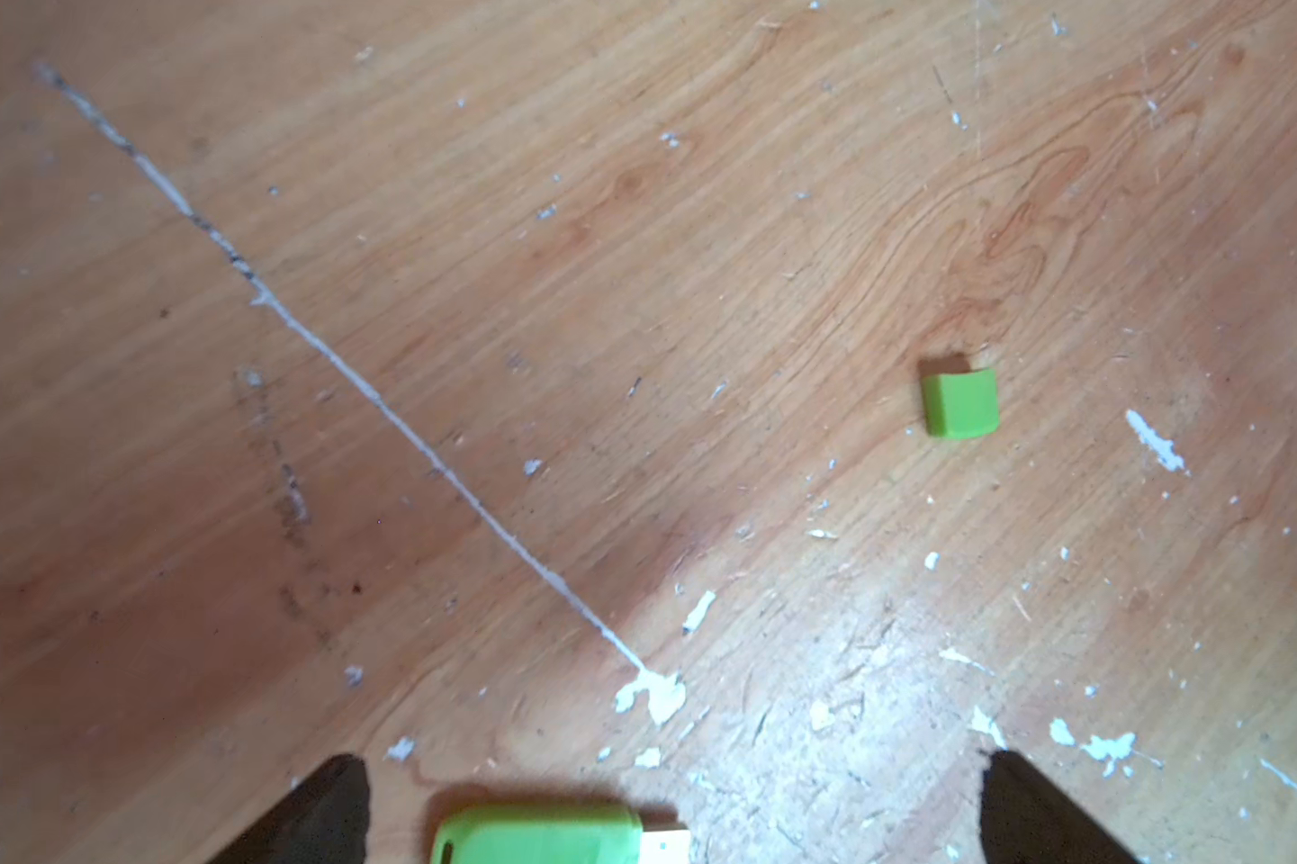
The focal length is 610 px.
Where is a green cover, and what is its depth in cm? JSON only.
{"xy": [962, 404], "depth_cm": 16.2}
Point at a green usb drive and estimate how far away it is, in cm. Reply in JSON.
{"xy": [517, 858], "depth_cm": 12.7}
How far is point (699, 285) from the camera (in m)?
0.149
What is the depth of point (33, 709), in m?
0.111
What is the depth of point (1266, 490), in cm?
20.4
